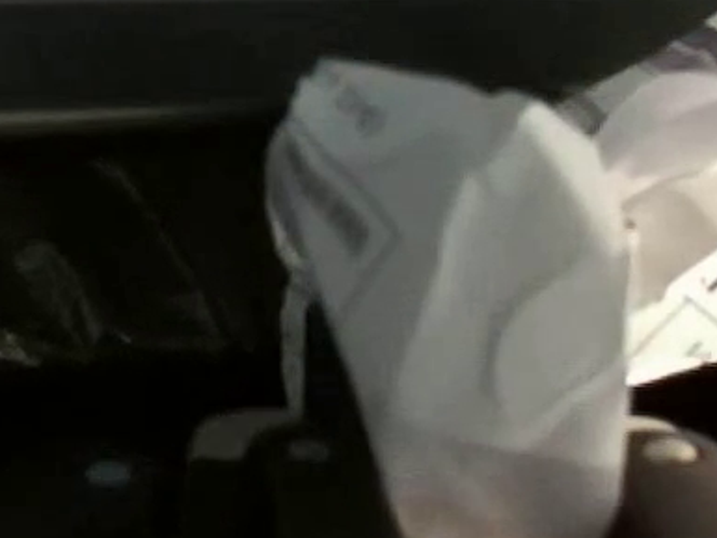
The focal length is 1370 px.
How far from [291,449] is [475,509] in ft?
0.058

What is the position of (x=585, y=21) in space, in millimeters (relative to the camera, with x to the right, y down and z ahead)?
(32, -36, 204)

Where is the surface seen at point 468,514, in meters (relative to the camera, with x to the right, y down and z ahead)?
(0.009, 0.022, 0.128)

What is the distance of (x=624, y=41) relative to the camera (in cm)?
20.7

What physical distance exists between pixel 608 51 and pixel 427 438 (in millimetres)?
96

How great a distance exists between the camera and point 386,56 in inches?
7.63

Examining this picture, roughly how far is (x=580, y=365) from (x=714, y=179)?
0.043 metres

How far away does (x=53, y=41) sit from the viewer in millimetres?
173

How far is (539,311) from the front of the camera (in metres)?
0.131

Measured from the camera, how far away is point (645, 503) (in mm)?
125

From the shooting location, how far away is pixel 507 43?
20.0 centimetres

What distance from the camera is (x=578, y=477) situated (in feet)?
0.423

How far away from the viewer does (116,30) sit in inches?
6.96

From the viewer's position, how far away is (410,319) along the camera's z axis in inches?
5.15

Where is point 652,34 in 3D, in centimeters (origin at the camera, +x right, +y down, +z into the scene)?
(4.2, -3.5, 20.9)
